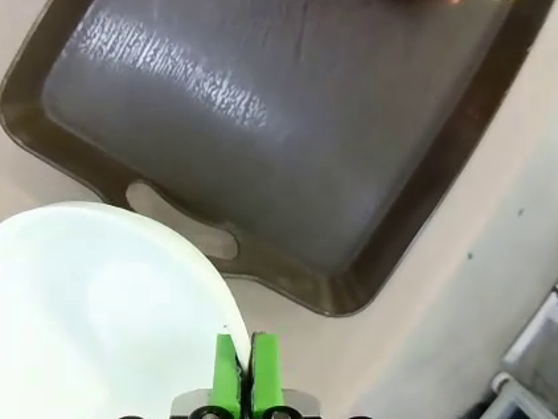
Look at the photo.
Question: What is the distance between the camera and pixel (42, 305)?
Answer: about 172 millimetres

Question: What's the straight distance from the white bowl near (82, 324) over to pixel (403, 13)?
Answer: about 285 millimetres

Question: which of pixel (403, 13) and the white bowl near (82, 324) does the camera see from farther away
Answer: pixel (403, 13)

